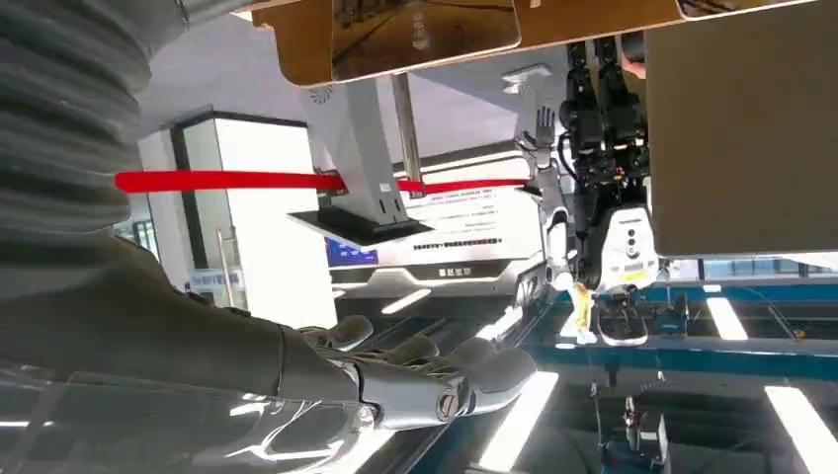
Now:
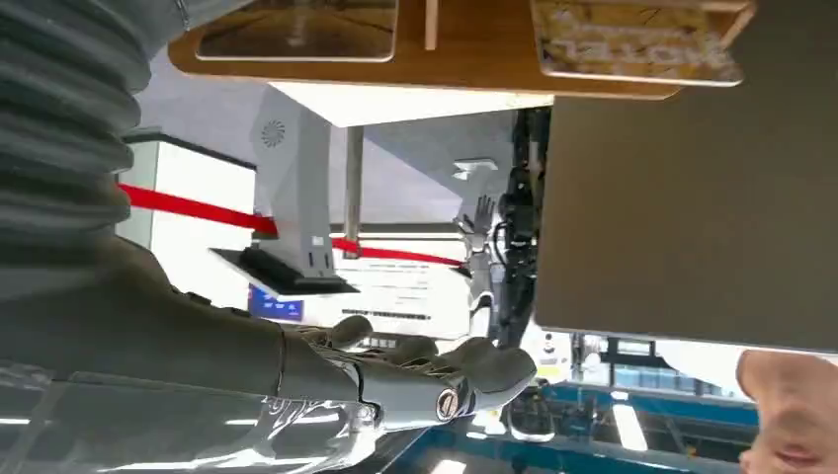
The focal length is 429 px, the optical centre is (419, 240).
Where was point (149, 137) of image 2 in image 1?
[204, 117]
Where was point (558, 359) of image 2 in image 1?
[644, 263]
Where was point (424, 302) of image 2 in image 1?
[494, 226]
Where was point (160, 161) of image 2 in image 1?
[220, 138]
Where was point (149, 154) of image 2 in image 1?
[208, 133]
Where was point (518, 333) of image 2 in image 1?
[598, 244]
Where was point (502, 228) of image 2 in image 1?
[566, 138]
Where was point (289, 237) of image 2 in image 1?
[357, 189]
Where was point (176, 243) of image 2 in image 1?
[253, 211]
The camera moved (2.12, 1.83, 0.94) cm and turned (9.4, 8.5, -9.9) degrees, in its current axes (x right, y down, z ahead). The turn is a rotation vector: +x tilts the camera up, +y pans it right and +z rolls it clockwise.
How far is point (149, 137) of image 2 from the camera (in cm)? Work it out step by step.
Match in image 1: (204, 117)
Lens distortion: small
With the camera's turn undone = (204, 117) rotated by (-9.4, -8.5, 9.9) degrees = (149, 141)
Disparity in y = 141 - 137 = 4 px, too small to triangulate
Estimated depth: about 311.2 cm
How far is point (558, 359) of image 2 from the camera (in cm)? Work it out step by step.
Match in image 1: (644, 263)
Lens distortion: small
With the camera's turn undone = (644, 263) rotated by (-9.4, -8.5, 9.9) degrees = (561, 363)
Disparity in y = 363 - 359 = 4 px, too small to triangulate
Estimated depth: about 195.3 cm
